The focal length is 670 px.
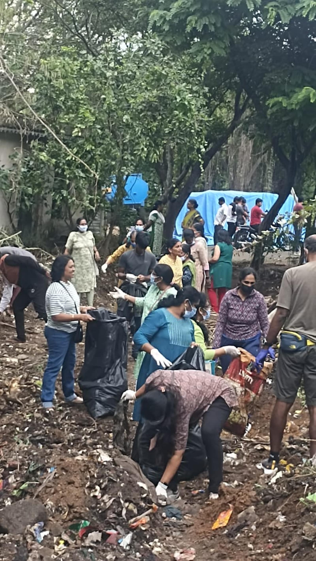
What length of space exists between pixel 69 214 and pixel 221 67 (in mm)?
5291

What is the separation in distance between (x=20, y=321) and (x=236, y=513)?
4.90 m

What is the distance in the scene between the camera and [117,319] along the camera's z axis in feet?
21.3

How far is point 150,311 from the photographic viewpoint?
6297 millimetres

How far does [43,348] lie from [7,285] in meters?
0.97

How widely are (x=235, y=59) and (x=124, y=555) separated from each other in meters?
13.3

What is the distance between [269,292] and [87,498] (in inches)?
390

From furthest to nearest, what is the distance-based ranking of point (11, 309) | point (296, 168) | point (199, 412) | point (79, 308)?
point (296, 168) → point (11, 309) → point (79, 308) → point (199, 412)

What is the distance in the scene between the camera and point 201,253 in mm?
9992

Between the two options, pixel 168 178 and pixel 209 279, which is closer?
pixel 209 279

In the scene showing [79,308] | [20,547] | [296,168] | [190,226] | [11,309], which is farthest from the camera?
[296,168]

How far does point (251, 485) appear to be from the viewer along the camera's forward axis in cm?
521

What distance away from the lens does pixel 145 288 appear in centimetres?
840

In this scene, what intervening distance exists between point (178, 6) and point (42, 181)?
14.8 feet

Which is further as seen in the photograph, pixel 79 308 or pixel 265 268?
pixel 265 268

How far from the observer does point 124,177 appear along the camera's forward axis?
13.6 m

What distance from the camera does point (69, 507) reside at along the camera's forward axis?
444 centimetres

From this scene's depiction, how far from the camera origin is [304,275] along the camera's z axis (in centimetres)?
522

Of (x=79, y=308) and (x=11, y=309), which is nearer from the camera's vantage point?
(x=79, y=308)

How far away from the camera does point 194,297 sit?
5789mm

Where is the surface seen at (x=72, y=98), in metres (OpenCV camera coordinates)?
(-1.57, -3.35, 12.38)

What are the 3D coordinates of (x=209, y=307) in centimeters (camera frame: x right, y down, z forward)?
(84, 43, 1096)

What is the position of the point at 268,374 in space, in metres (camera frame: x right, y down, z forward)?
(1.16, 0.99, 7.09)
